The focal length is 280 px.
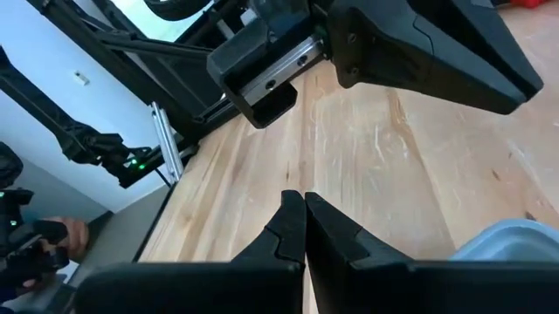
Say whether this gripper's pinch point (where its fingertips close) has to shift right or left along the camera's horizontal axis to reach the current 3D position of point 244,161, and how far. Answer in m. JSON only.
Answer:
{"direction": "left", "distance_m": 0.055}

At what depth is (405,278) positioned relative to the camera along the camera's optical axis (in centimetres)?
3.8

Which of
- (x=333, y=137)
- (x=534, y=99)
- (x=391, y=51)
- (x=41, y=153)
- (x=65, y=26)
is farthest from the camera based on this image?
(x=41, y=153)

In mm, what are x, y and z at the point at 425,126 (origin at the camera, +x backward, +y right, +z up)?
(-207, 107, 23)

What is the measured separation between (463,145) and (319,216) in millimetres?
142

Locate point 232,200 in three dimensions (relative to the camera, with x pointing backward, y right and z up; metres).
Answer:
(-0.320, -0.053, -0.049)

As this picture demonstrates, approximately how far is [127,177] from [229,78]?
614 millimetres

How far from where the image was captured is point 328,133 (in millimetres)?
284

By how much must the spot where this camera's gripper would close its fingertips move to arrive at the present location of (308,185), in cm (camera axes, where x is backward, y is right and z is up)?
(-14.0, 1.5, -0.6)

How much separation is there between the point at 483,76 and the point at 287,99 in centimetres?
9.7

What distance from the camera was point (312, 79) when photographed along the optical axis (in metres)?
0.406

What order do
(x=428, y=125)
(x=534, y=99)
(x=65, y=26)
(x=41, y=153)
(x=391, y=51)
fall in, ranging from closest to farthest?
(x=391, y=51) → (x=534, y=99) → (x=428, y=125) → (x=65, y=26) → (x=41, y=153)

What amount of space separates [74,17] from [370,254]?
52.7 centimetres

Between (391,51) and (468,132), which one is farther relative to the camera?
(468,132)

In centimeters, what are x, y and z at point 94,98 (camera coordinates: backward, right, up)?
(-222.3, -146.2, 45.9)

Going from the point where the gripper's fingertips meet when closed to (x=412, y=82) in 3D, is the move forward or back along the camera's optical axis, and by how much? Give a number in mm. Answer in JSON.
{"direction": "forward", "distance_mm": 29}

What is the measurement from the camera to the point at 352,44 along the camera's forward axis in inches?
5.29

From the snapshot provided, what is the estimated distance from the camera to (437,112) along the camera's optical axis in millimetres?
209

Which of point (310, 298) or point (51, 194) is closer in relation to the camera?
point (310, 298)

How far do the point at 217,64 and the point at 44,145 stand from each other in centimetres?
305.0

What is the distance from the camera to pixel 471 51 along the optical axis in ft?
0.391

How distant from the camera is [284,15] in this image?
13.1cm

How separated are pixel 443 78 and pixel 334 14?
5.5cm

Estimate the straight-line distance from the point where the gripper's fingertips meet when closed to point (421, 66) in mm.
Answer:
80

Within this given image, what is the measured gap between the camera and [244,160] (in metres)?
0.369

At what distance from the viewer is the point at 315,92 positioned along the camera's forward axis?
37.1 cm
